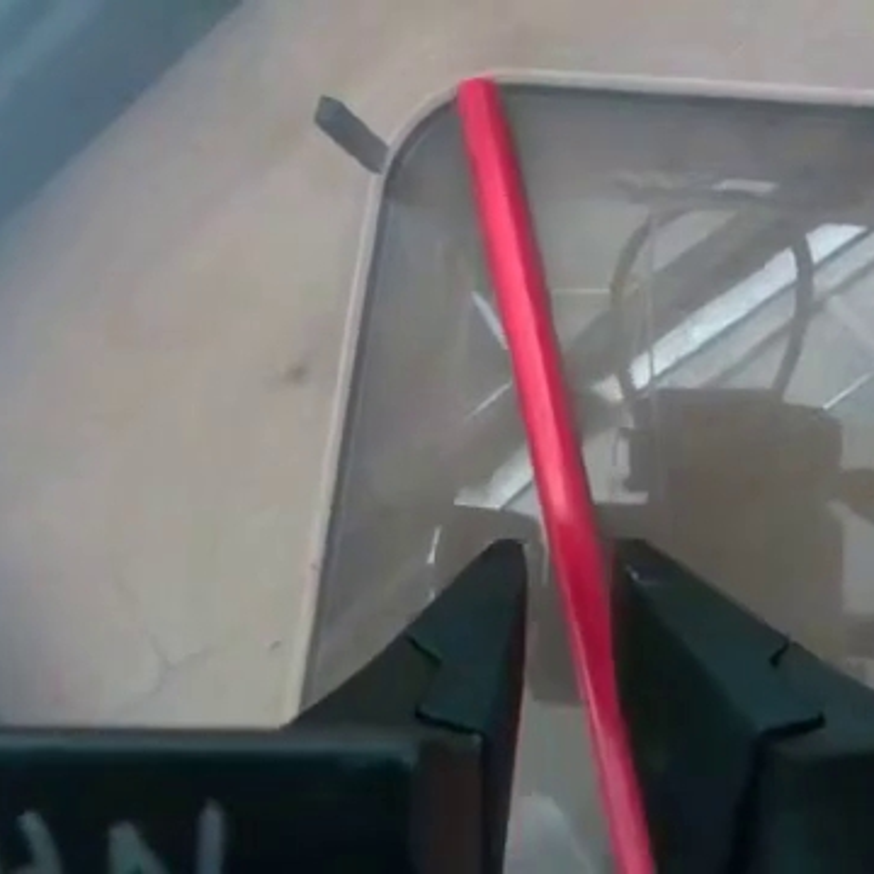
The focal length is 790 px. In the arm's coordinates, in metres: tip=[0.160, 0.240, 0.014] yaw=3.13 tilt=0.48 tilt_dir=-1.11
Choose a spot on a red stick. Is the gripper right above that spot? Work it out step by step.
Red stick: at (540, 438)
Spot straight below the gripper: (581, 575)
Offset right in the picture ≈ -0.006 m
Offset up in the picture ≈ 0.021 m
Picture right, in the arm's axes = (cos(yaw), sin(yaw)) = (cos(3.13), sin(3.13)) = (-1.000, 0.012)
Picture up, in the arm's axes = (-sin(yaw), cos(yaw)) = (-0.012, -1.000)
Move = offset right × picture right + offset up × picture up = -0.006 × (-1.000, 0.012) + 0.021 × (-0.012, -1.000) = (0.006, -0.021) m
New position = tip + move = (0.160, 0.240) + (0.006, -0.021) = (0.166, 0.219) m
Distance to move = √(0.006² + (-0.021)²) = 0.022 m
Lined up (within 0.02 m)? 0.022 ≥ 0.02, so no
